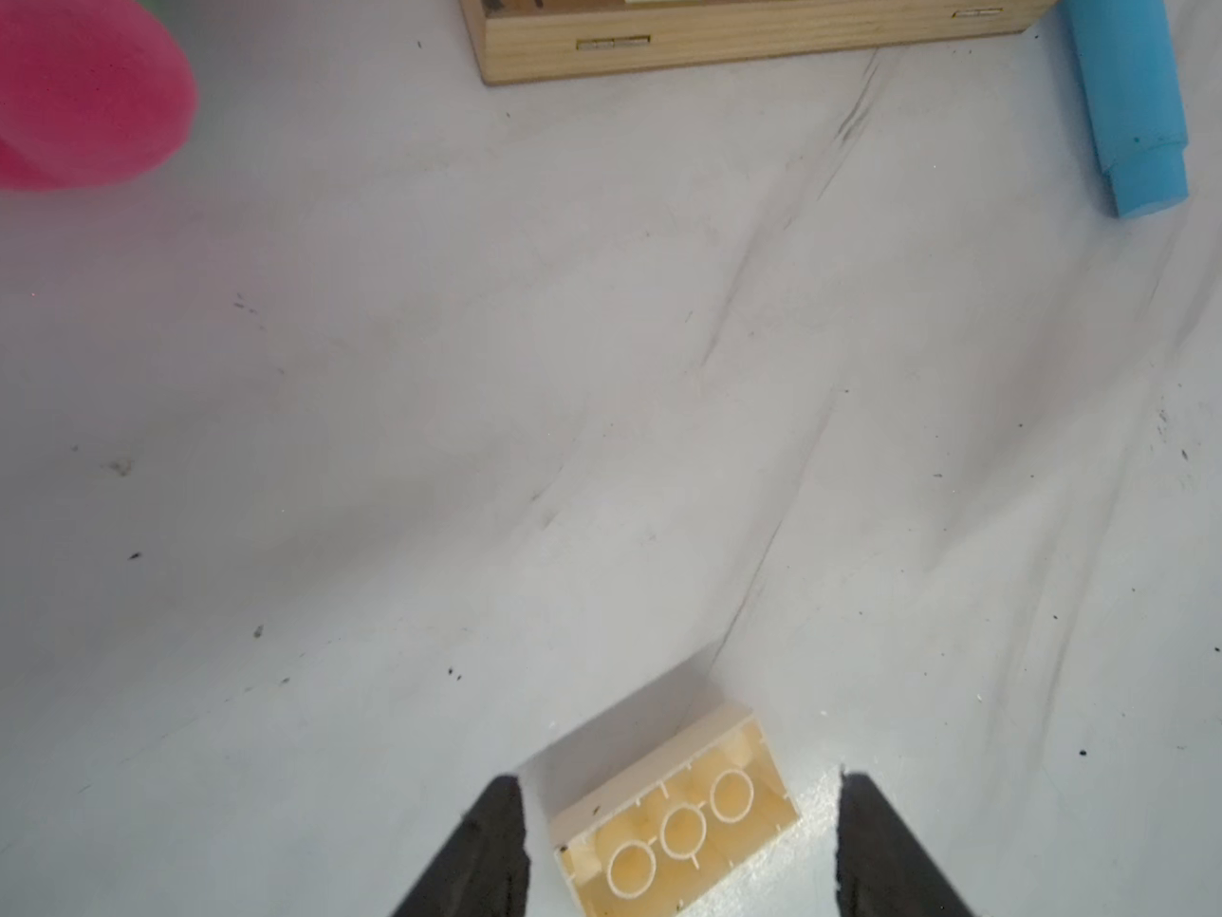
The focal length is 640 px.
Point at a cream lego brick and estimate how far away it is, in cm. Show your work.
Pixel: (651, 840)
Edge pixels: (574, 895), (773, 760)
Apparent span = √((773 − 574)² + (895 − 760)²) = 240 px
Actual span ≈ 6.2 cm
Distance from the camera = focal length × actual span / apparent span = 640 × 6.2 / 240 = 16.5 cm
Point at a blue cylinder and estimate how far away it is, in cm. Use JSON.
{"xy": [1113, 2], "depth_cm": 26.4}
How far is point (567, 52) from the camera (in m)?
0.201
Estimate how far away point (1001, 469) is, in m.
0.248
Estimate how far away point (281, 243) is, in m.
0.182
